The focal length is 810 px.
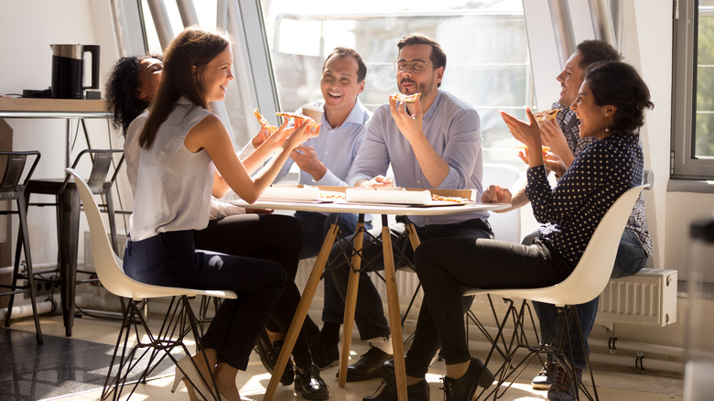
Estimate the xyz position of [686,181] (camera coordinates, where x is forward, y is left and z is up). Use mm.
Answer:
(3748, -1524, 87)

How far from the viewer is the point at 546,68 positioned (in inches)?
149

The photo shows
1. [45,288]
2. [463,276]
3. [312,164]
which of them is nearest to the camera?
[463,276]

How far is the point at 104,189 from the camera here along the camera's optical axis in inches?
164

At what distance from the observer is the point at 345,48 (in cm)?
374

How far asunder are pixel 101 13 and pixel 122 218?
1.25 meters

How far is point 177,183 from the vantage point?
2578 mm

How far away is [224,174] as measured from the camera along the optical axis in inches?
104

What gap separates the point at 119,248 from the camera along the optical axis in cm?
457

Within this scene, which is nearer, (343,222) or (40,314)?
(343,222)

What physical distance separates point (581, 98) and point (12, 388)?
2371 mm

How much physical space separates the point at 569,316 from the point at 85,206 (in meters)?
1.78

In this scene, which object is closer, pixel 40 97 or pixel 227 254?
pixel 227 254

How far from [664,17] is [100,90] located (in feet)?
9.64

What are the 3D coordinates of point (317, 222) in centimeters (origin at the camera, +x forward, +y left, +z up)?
(365, 18, -10)

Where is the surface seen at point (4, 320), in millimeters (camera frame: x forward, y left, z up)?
(4293, 1867, -637)

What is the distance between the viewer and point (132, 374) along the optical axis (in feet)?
11.1

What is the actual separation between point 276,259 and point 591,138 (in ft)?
4.28

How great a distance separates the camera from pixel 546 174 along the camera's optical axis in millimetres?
2822

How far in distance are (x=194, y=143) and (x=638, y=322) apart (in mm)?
2054

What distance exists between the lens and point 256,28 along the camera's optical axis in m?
4.57

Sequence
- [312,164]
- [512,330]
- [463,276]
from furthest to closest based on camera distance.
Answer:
[512,330] > [312,164] > [463,276]
